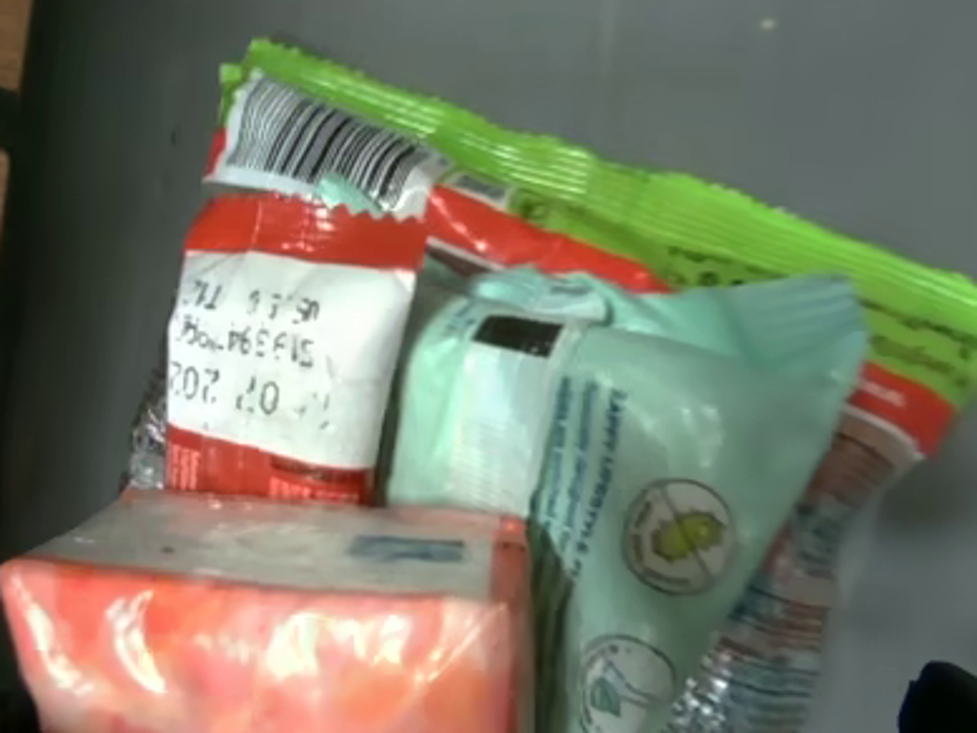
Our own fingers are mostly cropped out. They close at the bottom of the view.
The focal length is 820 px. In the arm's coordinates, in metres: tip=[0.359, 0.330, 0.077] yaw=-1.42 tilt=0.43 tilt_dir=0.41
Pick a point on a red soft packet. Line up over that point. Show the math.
Red soft packet: at (295, 289)
Where the gripper would land: (492, 709)
Error right in the picture: about -0.024 m
Error up in the picture: about 0.049 m
Picture right, in the arm's axes = (cos(yaw), sin(yaw)) = (cos(-1.42), sin(-1.42)) = (0.150, -0.989)
Picture up, in the arm's axes = (-sin(yaw), cos(yaw)) = (0.989, 0.150)
Move = error right * picture right + error up * picture up = -0.024 * (0.150, -0.989) + 0.049 * (0.989, 0.150) = (0.045, 0.031) m
New position = tip + move = (0.359, 0.330) + (0.045, 0.031) = (0.404, 0.361) m
Distance to move = sqrt(0.045^2 + 0.031^2) = 0.055 m
Lined up to begin with (within 0.02 m)? 0.055 >= 0.02, so no
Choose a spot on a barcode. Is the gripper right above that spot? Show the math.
Barcode: at (295, 141)
Where the gripper would land: (492, 709)
Error right in the picture: about -0.038 m
Error up in the picture: about 0.078 m
Picture right, in the arm's axes = (cos(yaw), sin(yaw)) = (cos(-1.42), sin(-1.42)) = (0.150, -0.989)
Picture up, in the arm's axes = (-sin(yaw), cos(yaw)) = (0.989, 0.150)
Move = error right * picture right + error up * picture up = -0.038 * (0.150, -0.989) + 0.078 * (0.989, 0.150) = (0.071, 0.049) m
New position = tip + move = (0.359, 0.330) + (0.071, 0.049) = (0.430, 0.379) m
Distance to move = sqrt(0.071^2 + 0.049^2) = 0.086 m
Lined up (within 0.02 m)? 0.086 >= 0.02, so no
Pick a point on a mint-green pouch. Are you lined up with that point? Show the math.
Mint-green pouch: at (619, 415)
Where the gripper would land: (492, 709)
Error right in the picture: about 0.014 m
Error up in the picture: about 0.034 m
Picture right, in the arm's axes = (cos(yaw), sin(yaw)) = (cos(-1.42), sin(-1.42)) = (0.150, -0.989)
Picture up, in the arm's axes = (-sin(yaw), cos(yaw)) = (0.989, 0.150)
Move = error right * picture right + error up * picture up = 0.014 * (0.150, -0.989) + 0.034 * (0.989, 0.150) = (0.036, -0.009) m
New position = tip + move = (0.359, 0.330) + (0.036, -0.009) = (0.395, 0.321) m
Distance to move = sqrt(0.036^2 + (-0.009)^2) = 0.037 m
Lined up (within 0.02 m)? 0.037 >= 0.02, so no
